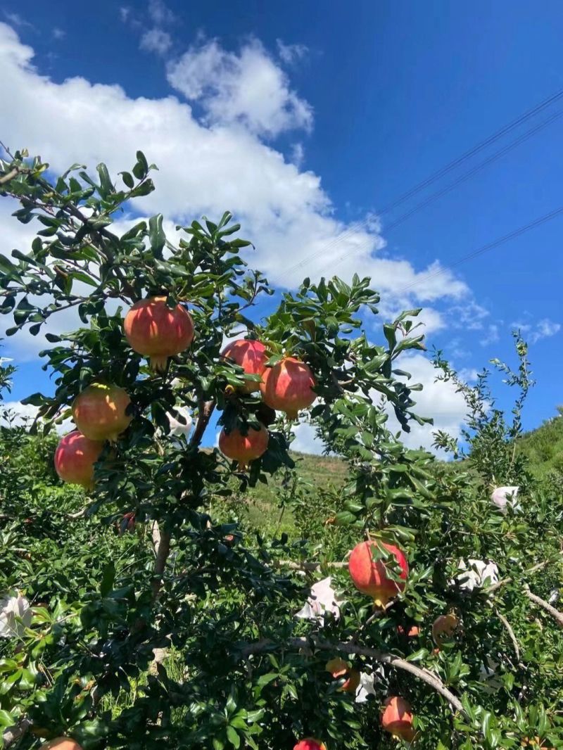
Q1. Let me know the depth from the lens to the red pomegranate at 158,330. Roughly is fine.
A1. 33 inches or so.

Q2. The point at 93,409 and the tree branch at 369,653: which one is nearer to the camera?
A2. That's the point at 93,409.

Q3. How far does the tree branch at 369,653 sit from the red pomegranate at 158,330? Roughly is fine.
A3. About 24 inches, straight-line.

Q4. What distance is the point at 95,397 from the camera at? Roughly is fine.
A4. Estimated at 35 inches.

